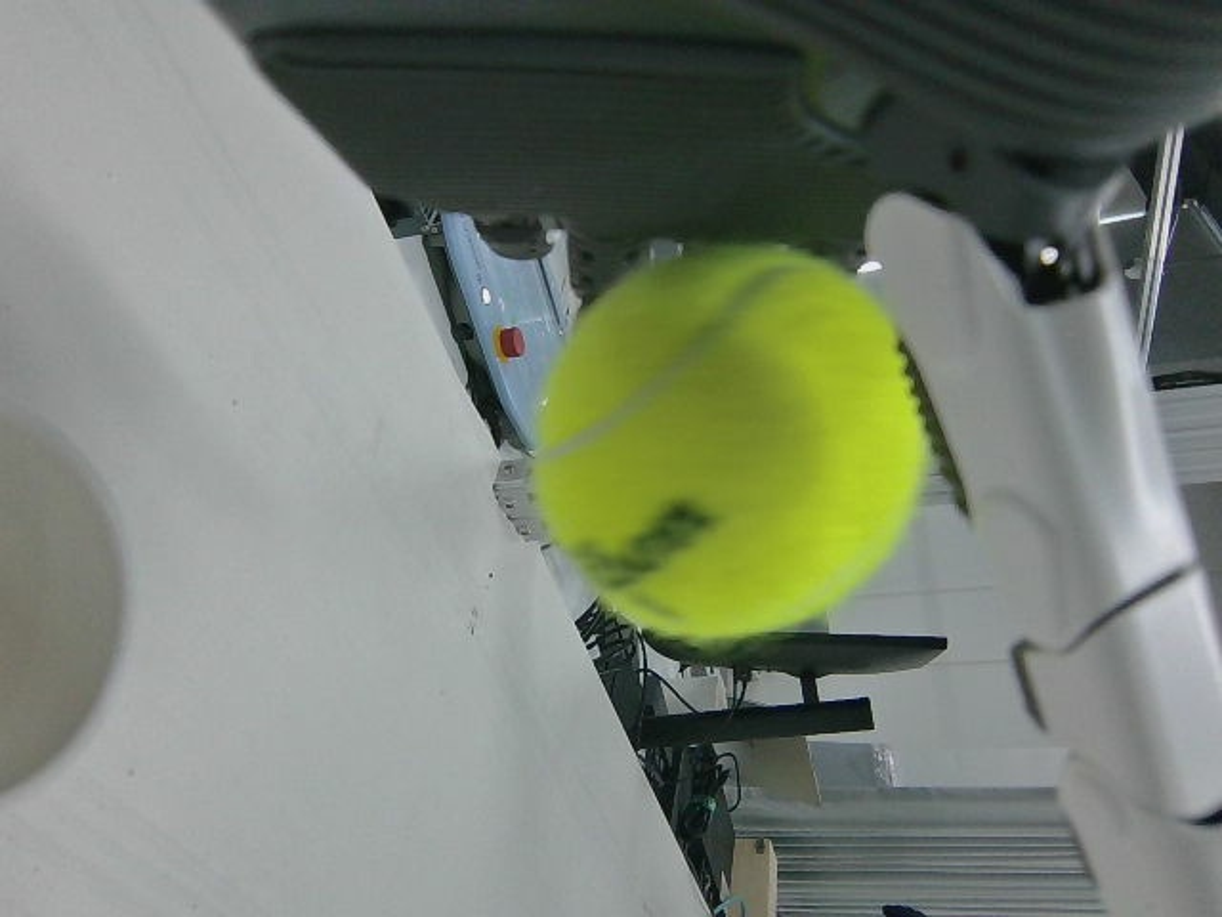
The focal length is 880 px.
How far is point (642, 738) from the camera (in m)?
1.181
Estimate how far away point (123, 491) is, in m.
0.349
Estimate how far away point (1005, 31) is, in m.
0.071
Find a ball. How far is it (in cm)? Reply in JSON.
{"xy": [726, 442], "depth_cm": 18.4}
